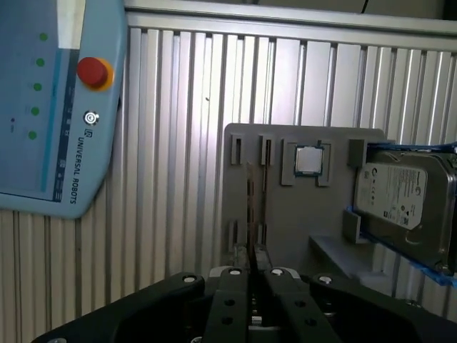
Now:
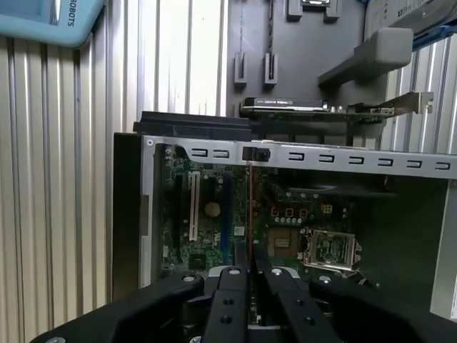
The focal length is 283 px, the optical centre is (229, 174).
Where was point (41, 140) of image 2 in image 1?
[43, 290]
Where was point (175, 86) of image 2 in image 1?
[172, 243]
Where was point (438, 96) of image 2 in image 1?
hidden
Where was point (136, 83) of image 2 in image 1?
[135, 239]
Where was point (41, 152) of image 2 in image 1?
[43, 301]
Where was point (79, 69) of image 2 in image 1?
[80, 227]
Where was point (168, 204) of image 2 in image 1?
out of view
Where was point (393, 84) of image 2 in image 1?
hidden
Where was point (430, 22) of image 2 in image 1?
[410, 251]
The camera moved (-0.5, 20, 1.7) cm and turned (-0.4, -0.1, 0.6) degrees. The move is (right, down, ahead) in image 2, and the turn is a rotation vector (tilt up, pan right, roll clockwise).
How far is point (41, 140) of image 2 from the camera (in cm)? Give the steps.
Match in image 1: (43, 290)
Lens distortion: small
With the camera's turn undone = (43, 290) rotated by (0.4, 0.1, -0.6) degrees = (45, 289)
Parallax in y = 289 - 140 = 149 px
Pixels from centre = 289 - 174 = 115 px
Depth = (focal length * move down - pixels from centre * move ahead) / parallax = (283 * 20 - 115 * 1.7) / 149 = (5660 - 195.5) / 149 = 5464.5 / 149 = 36.7 cm
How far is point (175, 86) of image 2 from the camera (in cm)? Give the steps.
Match in image 1: (172, 243)
Lens distortion: small
With the camera's turn undone = (172, 243) rotated by (0.4, 0.1, -0.6) degrees = (173, 241)
Parallax in y = 241 - 86 = 155 px
Pixels from centre = 241 - 174 = 67 px
Depth = (focal length * move down - pixels from centre * move ahead) / parallax = (283 * 20 - 67 * 1.7) / 155 = (5660 - 113.9) / 155 = 5546.1 / 155 = 35.8 cm
